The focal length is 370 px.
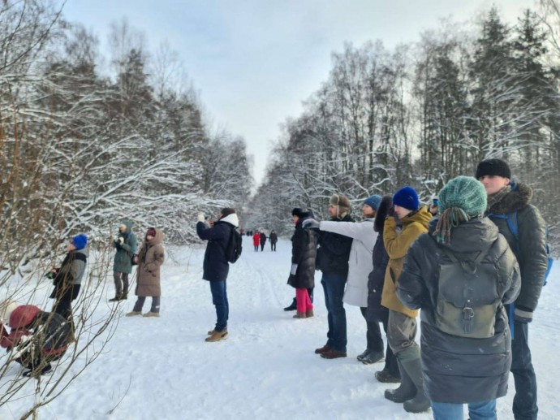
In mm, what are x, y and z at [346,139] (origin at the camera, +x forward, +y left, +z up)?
(25047, -4531, 4778)

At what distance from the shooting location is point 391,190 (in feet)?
68.0

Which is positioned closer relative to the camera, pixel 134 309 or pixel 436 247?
pixel 436 247

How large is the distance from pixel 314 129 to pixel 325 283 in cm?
2535

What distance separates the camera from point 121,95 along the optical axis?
584 inches

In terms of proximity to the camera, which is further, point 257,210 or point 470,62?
point 257,210

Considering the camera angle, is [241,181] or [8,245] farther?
[241,181]

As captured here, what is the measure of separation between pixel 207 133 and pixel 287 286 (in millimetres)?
20768

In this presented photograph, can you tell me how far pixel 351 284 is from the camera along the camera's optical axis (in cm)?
408

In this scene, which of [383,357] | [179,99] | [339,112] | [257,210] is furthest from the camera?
[257,210]

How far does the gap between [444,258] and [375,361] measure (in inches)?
97.7

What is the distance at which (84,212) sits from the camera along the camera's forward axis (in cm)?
1008

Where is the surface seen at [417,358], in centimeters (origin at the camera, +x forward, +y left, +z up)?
(288, -107, -116)

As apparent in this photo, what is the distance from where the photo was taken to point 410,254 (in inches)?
81.2

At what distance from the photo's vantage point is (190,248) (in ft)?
48.0

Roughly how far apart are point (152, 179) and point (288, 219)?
23286 millimetres

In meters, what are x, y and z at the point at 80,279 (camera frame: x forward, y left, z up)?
(5.15, 2.77, -0.97)

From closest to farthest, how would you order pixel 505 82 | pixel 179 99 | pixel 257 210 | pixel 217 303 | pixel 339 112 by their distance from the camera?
pixel 217 303, pixel 505 82, pixel 179 99, pixel 339 112, pixel 257 210

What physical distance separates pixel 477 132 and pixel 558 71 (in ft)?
12.5

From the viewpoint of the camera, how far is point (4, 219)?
2010mm

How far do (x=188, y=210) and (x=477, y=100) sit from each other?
13.6 meters

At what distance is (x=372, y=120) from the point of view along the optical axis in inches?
922

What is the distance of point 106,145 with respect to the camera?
35.3 feet
